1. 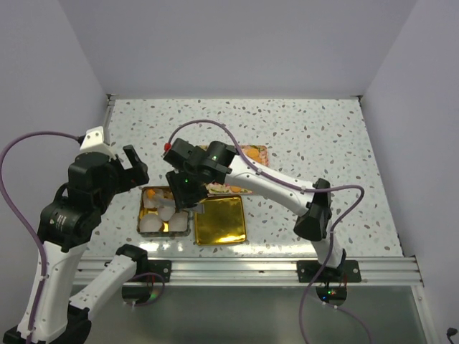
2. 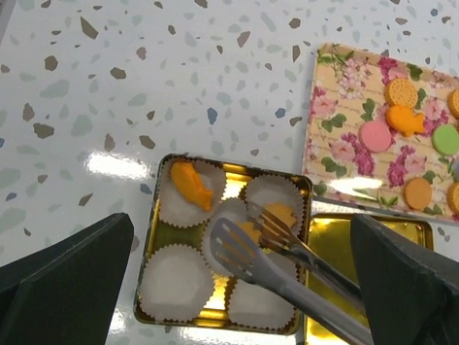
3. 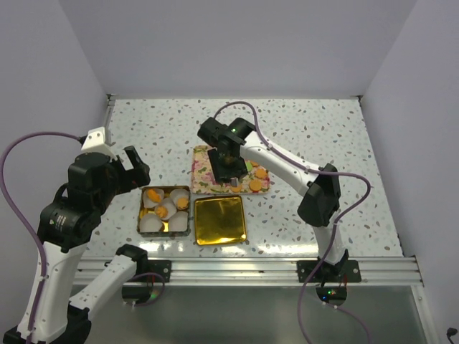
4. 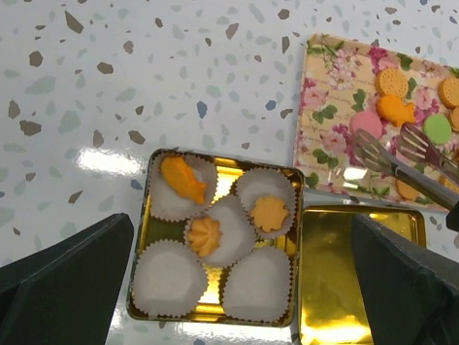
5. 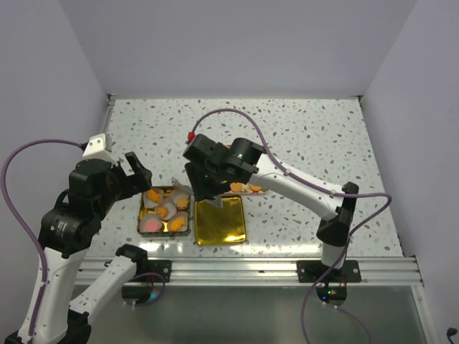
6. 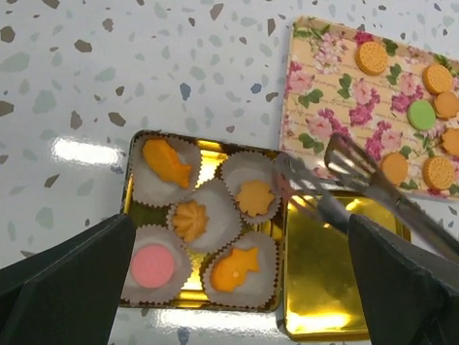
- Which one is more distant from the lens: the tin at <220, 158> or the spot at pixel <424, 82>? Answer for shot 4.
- That would be the spot at pixel <424, 82>.
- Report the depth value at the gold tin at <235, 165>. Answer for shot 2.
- Depth: 421 mm.
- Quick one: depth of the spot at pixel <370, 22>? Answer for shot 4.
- I'd say 530 mm.
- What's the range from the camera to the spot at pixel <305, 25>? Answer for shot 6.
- 494 mm, roughly.
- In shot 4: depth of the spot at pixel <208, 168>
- Depth: 426 mm.
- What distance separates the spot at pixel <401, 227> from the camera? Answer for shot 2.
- The spot at pixel <401, 227> sits about 482 mm away.
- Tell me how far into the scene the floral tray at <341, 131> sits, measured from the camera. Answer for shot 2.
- That's 491 mm.
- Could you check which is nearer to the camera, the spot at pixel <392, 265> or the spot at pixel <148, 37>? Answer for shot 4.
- The spot at pixel <392, 265> is in front.
